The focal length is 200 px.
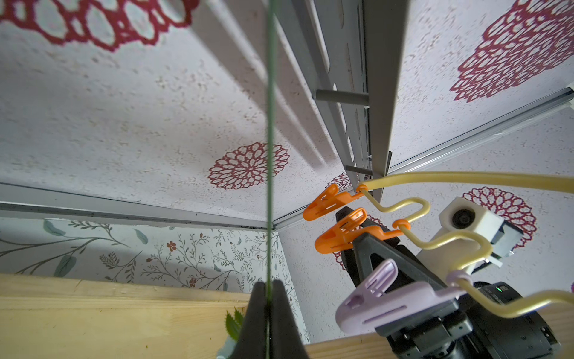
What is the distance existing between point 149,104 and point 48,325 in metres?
0.230

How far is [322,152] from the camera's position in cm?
45.6

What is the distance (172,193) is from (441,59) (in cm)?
47.9

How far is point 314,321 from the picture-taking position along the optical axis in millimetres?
727

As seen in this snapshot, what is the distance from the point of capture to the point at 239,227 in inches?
23.35

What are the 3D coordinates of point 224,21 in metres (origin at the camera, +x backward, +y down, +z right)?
(-0.171, -0.124, -0.041)

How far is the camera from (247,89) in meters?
0.243

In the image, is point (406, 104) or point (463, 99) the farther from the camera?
point (463, 99)

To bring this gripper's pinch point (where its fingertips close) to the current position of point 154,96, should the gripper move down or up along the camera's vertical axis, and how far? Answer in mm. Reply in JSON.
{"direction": "up", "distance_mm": 128}

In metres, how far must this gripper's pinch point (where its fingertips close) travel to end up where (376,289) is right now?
0.087

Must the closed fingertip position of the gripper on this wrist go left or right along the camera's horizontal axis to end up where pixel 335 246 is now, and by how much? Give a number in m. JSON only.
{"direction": "right", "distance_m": 0.067}

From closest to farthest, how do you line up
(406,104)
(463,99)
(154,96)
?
(154,96) < (406,104) < (463,99)

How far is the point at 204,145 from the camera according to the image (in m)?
0.298

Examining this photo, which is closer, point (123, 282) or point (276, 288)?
point (276, 288)

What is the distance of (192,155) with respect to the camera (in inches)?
12.06

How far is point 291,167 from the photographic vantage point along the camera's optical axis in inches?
18.56

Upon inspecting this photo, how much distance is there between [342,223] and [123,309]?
11.57 inches

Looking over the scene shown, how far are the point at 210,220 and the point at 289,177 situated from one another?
223 millimetres

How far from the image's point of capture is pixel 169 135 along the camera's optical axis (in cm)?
25.5

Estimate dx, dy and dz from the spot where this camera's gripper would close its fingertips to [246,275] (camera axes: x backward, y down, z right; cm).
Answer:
(-41.5, 18.2, -6.8)

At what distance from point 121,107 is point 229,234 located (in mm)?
372

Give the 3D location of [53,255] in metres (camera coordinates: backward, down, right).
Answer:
(-0.228, 0.084, -0.250)

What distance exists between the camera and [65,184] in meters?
0.262

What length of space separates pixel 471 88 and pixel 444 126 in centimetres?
13.7

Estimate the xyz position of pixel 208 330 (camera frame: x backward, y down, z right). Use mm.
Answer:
(-351, 250, -113)

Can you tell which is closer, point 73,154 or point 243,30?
point 243,30

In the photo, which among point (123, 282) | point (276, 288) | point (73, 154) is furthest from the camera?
point (123, 282)
